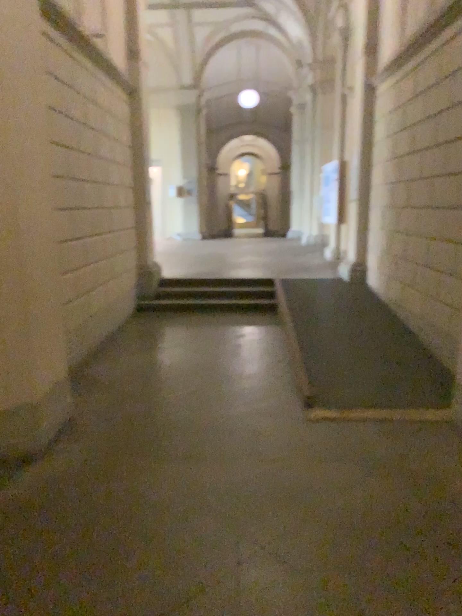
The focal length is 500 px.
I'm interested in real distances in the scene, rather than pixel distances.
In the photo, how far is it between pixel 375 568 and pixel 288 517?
0.48 metres

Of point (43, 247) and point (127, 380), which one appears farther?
point (127, 380)

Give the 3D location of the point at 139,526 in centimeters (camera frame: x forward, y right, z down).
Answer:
(239, -43, 107)

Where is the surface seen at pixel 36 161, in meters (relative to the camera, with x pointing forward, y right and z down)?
(3.28, -1.26, -0.91)

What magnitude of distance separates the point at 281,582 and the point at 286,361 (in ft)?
9.52

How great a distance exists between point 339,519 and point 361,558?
10.9 inches

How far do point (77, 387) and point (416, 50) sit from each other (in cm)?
445

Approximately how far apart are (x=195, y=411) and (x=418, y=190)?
2938 mm

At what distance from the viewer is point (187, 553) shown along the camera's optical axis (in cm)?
221

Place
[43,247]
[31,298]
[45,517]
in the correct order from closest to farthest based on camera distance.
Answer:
[45,517] → [31,298] → [43,247]

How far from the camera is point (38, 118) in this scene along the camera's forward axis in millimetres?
3361

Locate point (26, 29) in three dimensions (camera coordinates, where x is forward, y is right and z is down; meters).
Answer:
(2.97, -1.20, -1.61)

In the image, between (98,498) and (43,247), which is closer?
(98,498)

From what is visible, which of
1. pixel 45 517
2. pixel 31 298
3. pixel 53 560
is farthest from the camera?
pixel 31 298

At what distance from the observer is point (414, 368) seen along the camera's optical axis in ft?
14.4

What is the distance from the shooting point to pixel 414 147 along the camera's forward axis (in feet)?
16.0

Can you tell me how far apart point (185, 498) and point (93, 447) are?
0.84 m

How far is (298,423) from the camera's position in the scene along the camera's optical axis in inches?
139

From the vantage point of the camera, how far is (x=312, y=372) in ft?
14.4

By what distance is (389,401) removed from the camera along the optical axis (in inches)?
150

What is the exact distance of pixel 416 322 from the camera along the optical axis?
16.1ft

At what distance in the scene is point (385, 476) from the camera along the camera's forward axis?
282 centimetres
